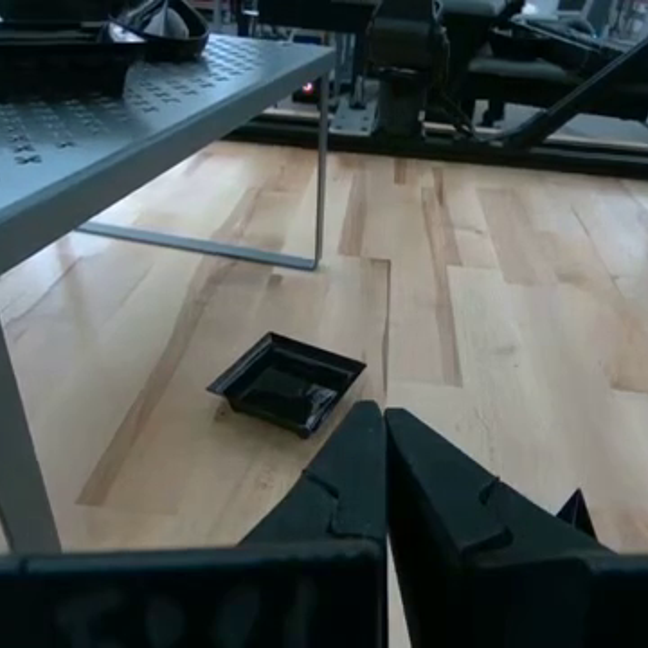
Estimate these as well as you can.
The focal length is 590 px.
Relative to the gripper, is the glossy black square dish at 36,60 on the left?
yes

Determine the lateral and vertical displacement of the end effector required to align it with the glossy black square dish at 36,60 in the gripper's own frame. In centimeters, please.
13.3 centimeters left and 7.8 centimeters up

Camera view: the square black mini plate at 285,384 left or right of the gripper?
left

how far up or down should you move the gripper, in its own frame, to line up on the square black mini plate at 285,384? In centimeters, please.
9.6 centimeters down

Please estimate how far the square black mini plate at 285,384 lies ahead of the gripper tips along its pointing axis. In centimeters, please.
approx. 22.2 centimeters

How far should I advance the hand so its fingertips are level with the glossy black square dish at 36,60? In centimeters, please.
approx. 16.1 centimeters

